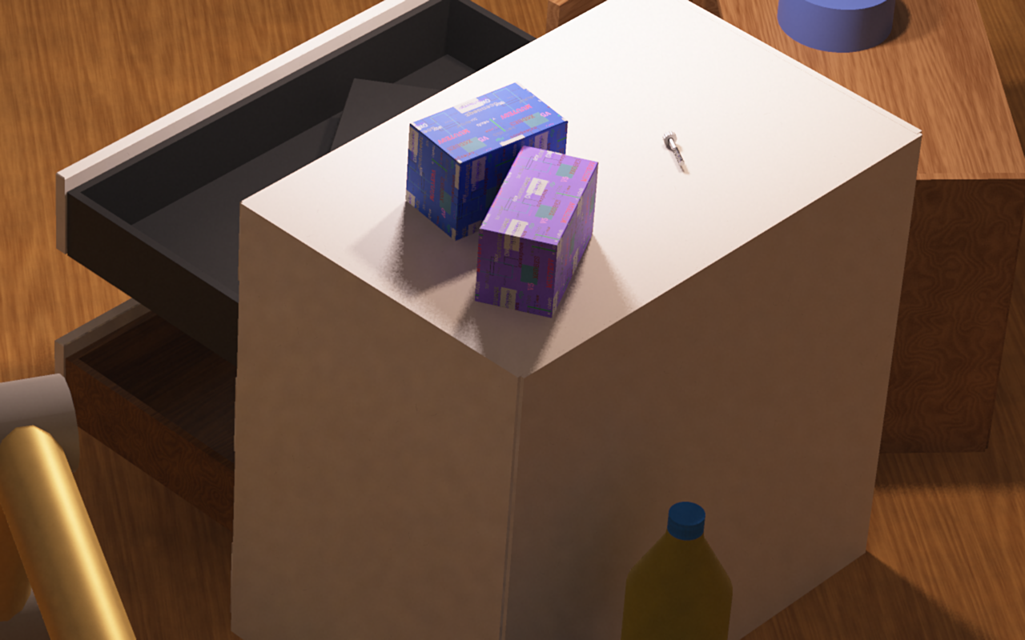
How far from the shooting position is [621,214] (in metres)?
3.710

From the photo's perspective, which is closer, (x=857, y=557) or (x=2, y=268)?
(x=857, y=557)

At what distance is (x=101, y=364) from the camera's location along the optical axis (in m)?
4.030

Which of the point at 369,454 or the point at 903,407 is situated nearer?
the point at 369,454

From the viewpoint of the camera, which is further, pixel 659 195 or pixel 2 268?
pixel 2 268

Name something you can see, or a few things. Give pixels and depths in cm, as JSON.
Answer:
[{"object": "bolt", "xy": [671, 142], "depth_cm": 378.1}]

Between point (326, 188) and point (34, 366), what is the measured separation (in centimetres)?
63.6

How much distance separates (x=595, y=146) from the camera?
12.417ft

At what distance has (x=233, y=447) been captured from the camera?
401.7 cm

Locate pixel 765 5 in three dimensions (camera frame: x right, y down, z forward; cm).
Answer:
(23.7, -29.6, 424.3)

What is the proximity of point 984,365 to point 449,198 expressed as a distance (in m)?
0.725

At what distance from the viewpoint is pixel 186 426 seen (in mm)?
4037

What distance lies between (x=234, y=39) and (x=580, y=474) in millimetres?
1178

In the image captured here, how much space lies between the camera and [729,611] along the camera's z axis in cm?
369.7

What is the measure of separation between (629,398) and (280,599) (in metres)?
0.417

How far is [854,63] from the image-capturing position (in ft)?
13.691

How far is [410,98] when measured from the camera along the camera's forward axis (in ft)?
13.326

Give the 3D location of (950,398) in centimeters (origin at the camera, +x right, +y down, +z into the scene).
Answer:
(40.7, 7.3, 419.1)
